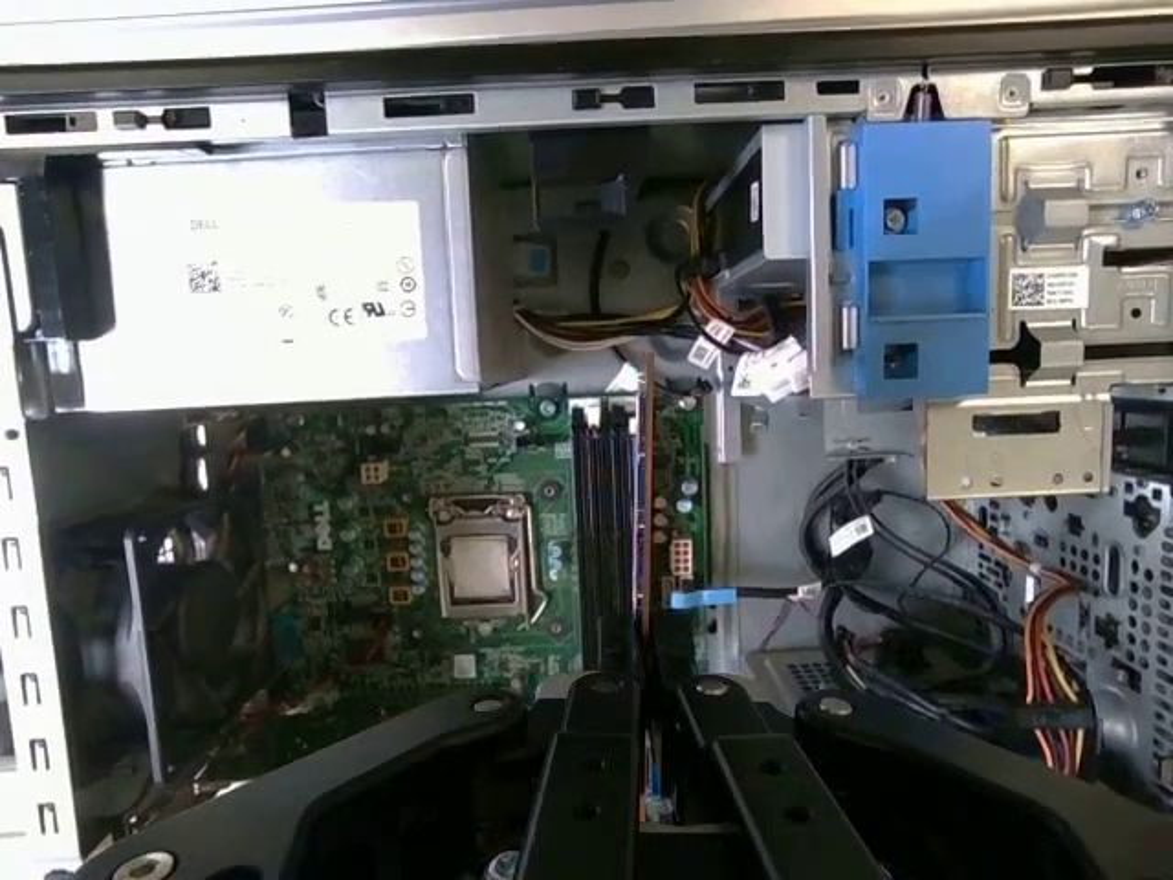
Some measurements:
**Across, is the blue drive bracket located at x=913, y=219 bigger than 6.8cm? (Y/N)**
N.

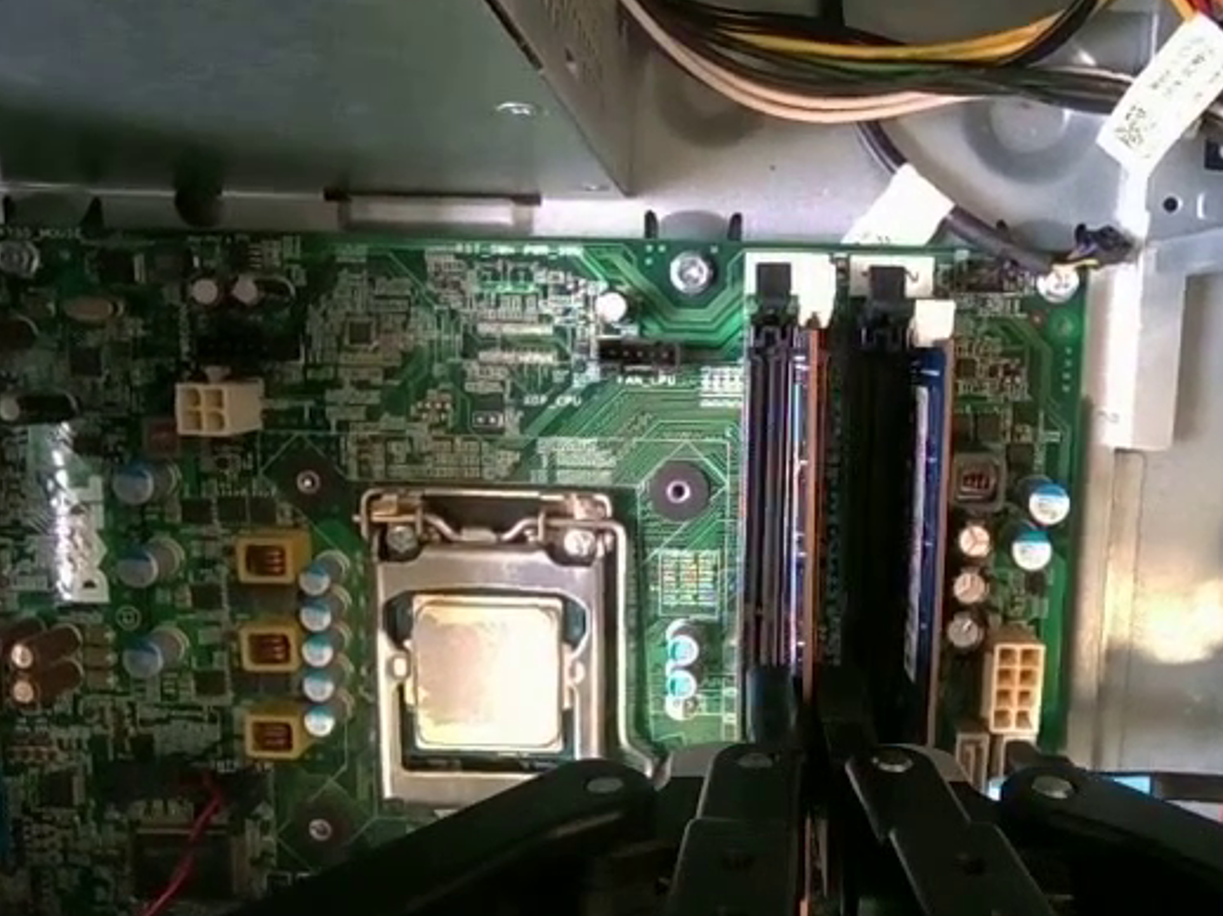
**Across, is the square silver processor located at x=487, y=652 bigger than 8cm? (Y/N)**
N.

